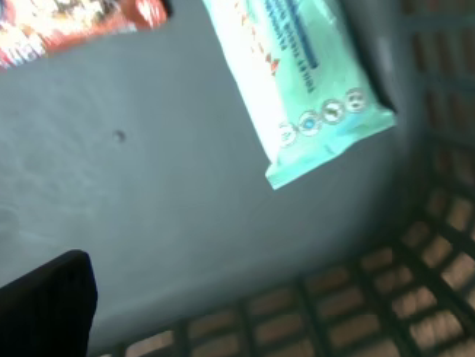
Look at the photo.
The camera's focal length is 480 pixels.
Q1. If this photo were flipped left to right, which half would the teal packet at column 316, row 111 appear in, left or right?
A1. Left

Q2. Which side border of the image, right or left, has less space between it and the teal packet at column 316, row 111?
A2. Right

